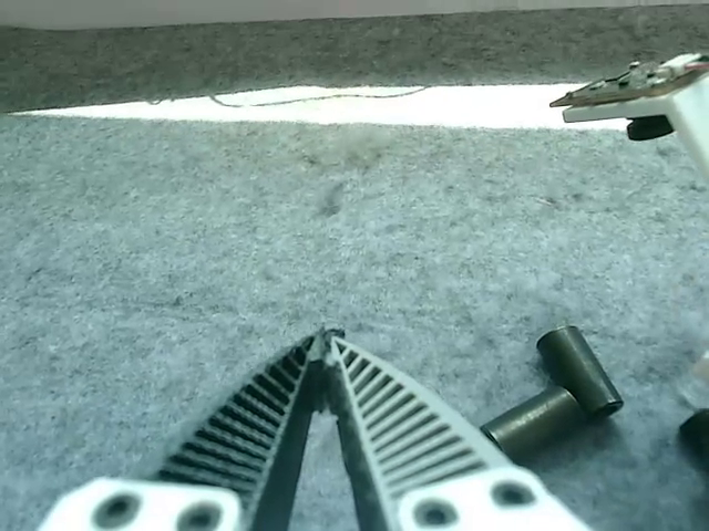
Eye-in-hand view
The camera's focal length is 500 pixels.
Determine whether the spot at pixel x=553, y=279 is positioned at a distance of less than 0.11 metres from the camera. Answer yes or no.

No

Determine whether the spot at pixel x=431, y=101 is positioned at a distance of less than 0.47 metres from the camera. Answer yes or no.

Yes

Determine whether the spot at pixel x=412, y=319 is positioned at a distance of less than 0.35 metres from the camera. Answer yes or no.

Yes

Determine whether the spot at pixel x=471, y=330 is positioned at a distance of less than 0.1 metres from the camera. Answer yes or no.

No

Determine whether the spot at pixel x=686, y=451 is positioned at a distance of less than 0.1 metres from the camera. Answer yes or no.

No

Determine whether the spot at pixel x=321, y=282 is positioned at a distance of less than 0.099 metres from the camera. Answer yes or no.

No

